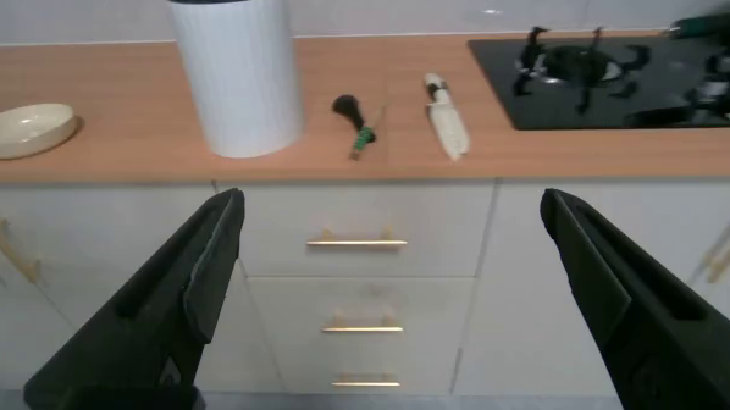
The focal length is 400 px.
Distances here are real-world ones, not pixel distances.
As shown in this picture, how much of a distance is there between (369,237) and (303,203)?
11.1 cm

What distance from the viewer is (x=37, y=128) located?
0.60m

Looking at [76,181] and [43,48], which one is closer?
[76,181]

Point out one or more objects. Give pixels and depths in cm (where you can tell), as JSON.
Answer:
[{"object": "white ribbed utensil holder", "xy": [238, 71], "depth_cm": 44.7}, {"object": "black spoon", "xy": [348, 110], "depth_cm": 58.5}, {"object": "shallow cream dish", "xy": [22, 128]}, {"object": "cream-handled knife", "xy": [447, 116], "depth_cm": 56.3}, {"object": "black gas hob", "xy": [612, 70], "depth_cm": 67.8}]

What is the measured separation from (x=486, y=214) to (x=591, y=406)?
0.66 metres

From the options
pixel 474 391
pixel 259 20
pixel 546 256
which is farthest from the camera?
pixel 474 391

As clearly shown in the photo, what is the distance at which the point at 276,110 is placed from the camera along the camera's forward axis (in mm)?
498

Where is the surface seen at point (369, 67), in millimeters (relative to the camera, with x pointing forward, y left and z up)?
(748, -8, 257)

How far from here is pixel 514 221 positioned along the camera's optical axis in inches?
21.86

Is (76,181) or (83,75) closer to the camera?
(76,181)

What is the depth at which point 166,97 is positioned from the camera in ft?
2.22

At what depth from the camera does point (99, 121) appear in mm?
607

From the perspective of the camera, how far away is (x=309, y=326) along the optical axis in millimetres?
733

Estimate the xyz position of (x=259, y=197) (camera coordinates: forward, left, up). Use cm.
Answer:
(53.7, 14.2, 1.1)

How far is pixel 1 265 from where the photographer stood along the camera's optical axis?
67.5 centimetres

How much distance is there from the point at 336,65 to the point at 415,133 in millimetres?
304

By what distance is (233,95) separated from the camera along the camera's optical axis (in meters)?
0.46

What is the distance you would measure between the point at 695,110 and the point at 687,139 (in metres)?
0.09
